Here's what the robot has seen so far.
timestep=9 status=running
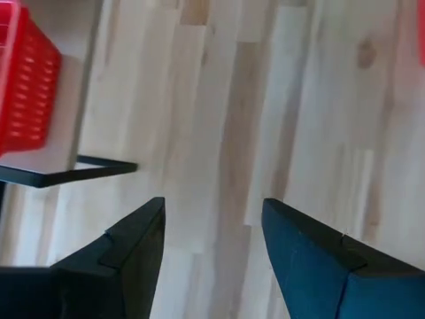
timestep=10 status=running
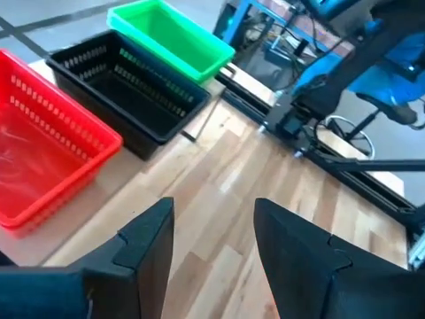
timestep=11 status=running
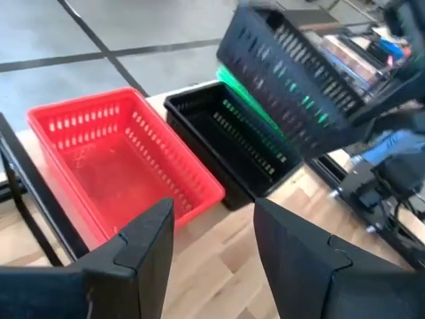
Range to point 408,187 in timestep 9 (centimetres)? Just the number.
33.6
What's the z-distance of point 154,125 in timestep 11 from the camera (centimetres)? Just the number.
30.2
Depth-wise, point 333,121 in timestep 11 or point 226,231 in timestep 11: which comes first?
point 333,121 in timestep 11
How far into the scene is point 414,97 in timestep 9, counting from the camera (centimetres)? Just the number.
34.1
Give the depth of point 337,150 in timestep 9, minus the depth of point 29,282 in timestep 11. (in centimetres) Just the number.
31.7
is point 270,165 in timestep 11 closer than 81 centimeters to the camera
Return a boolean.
true
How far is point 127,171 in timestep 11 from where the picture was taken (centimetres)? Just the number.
31.0
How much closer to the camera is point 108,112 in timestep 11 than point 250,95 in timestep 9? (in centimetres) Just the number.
6.7
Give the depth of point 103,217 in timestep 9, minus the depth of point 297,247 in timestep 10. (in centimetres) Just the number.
31.6
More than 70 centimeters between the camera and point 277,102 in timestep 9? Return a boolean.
false
